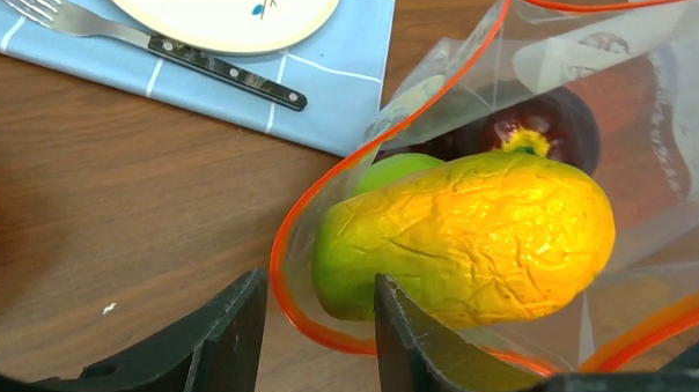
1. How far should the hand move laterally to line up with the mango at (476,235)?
right 5.0 centimetres
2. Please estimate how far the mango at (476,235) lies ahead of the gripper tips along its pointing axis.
0.7 centimetres
